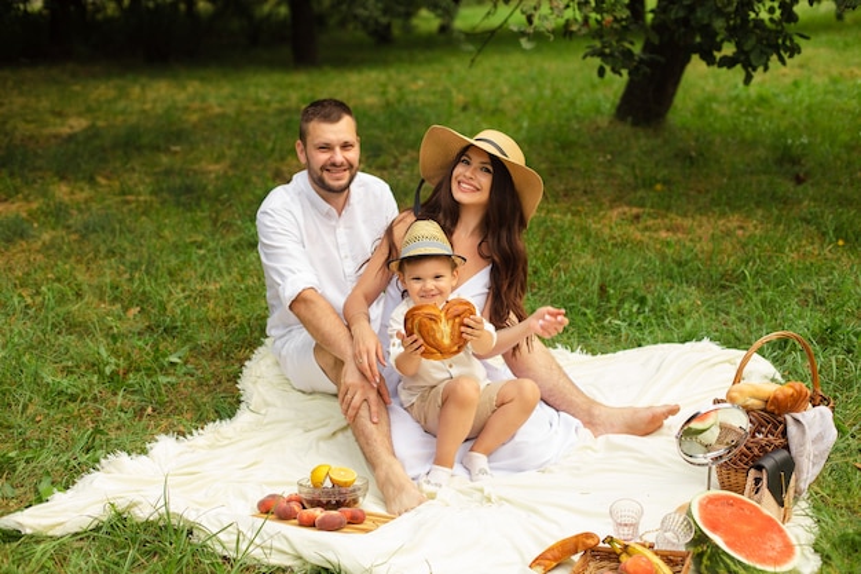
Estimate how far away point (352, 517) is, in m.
3.795
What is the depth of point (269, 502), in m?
3.873
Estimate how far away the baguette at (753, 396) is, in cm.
398.2
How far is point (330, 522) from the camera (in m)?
3.691
